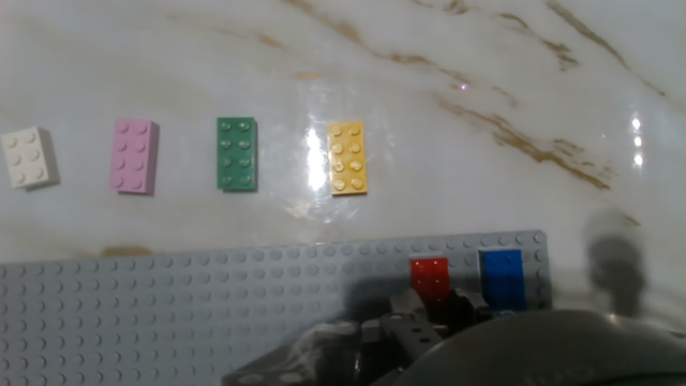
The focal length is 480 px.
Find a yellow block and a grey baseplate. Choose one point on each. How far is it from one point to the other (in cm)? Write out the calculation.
Yellow block: at (347, 158), depth ≈ 21.7 cm
Grey baseplate: at (161, 311), depth ≈ 21.3 cm
Gap across the image ≈ 10.6 cm
Depth gap = 21.7 - 21.3 = 0.4 cm
Total distance = sqrt(gap across the image^2 + depth gap^2) = sqrt(10.6^2 + 0.4^2) = 10.6 cm
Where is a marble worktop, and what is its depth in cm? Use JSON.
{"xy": [450, 64], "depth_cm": 22.8}
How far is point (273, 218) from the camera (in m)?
0.220
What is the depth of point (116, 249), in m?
0.217
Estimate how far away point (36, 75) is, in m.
0.221
